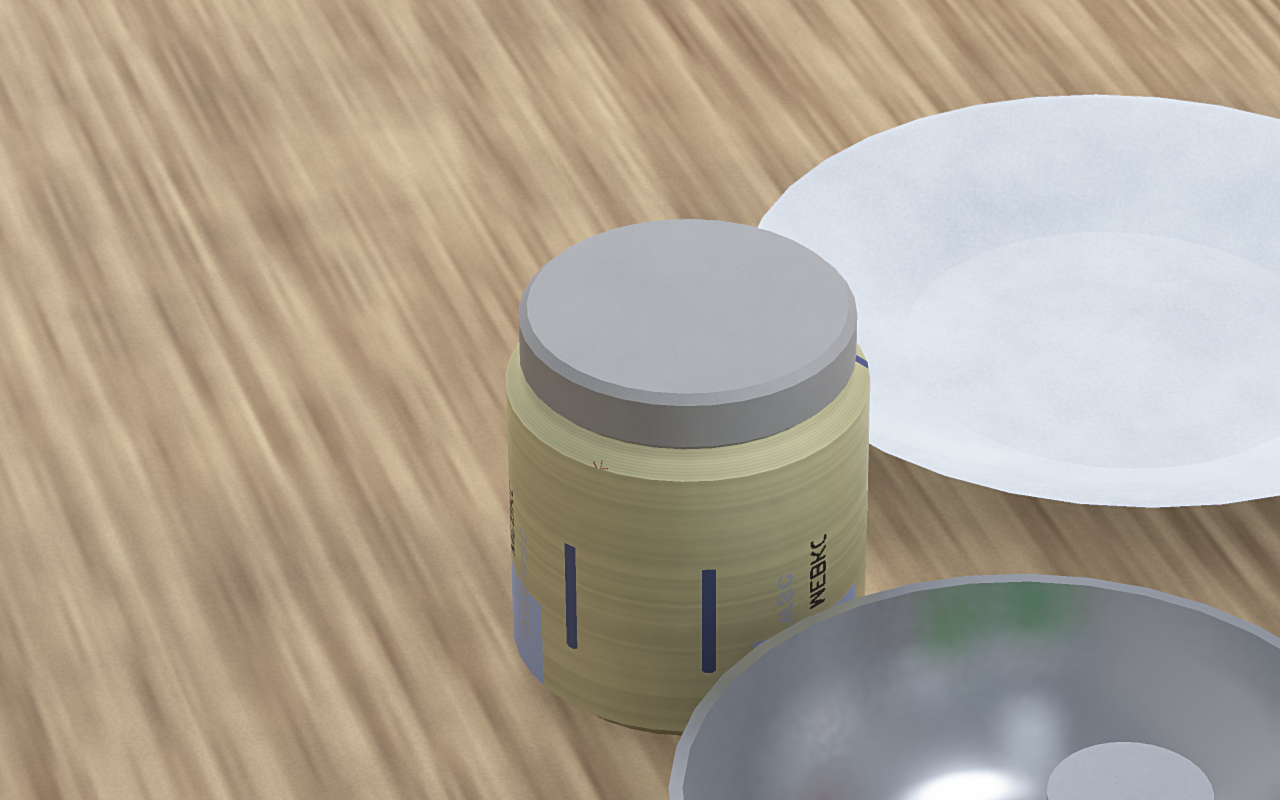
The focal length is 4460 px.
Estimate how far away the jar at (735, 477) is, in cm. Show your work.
True size ≈ 8.2 cm
Edges: (509, 477), (867, 477)
Size in pixels = 867 - 509 = 358 px
Distance = focal length · true size / size in pixels = 4460 · 8.2 / 358 = 102.2 cm
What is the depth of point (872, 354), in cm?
115.6
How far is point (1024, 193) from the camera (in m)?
1.218
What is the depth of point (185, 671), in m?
1.059
